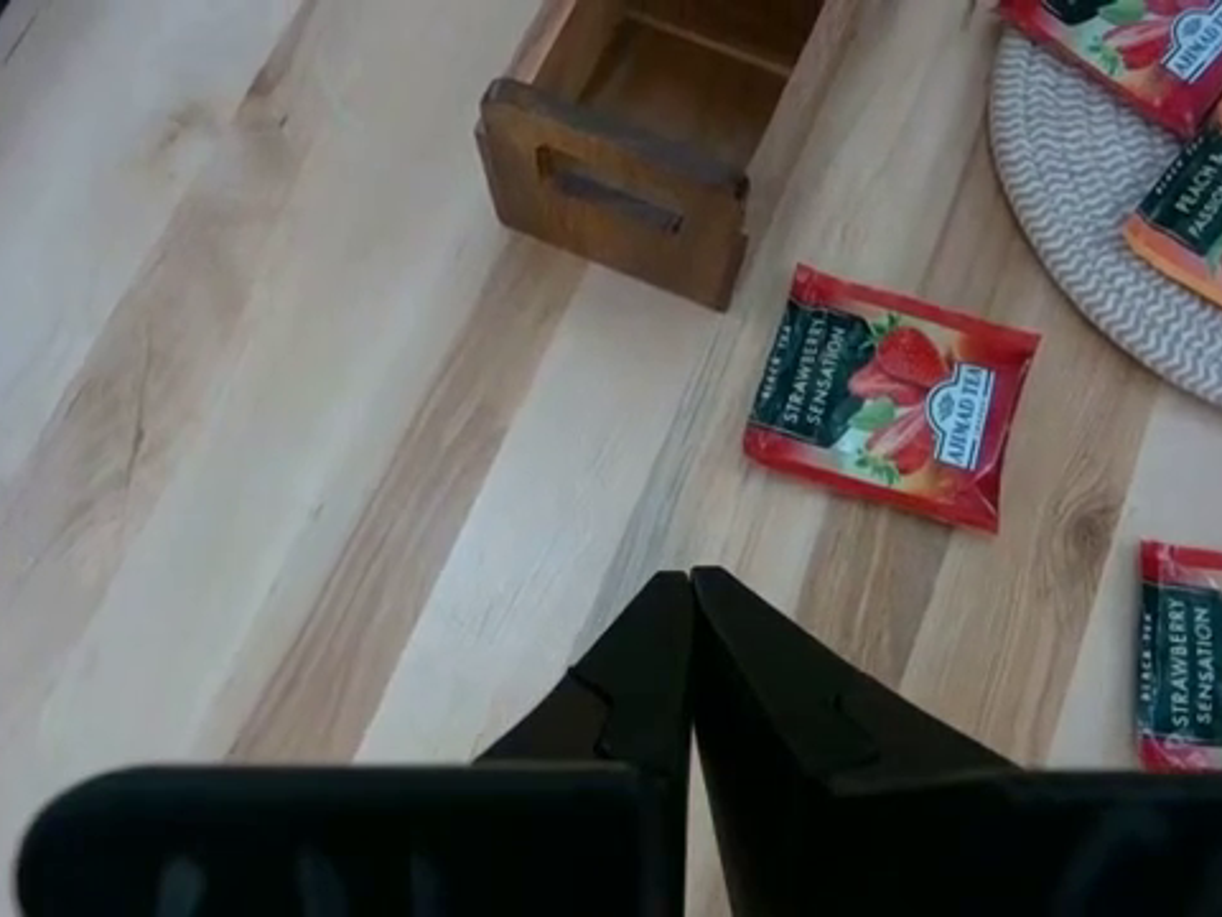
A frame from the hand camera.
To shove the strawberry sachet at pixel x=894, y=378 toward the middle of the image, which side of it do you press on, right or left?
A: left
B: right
B
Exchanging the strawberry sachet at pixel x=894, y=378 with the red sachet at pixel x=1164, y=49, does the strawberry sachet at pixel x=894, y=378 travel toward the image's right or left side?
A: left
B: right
B
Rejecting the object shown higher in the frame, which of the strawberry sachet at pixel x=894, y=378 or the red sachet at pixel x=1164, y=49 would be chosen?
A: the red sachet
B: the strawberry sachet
B
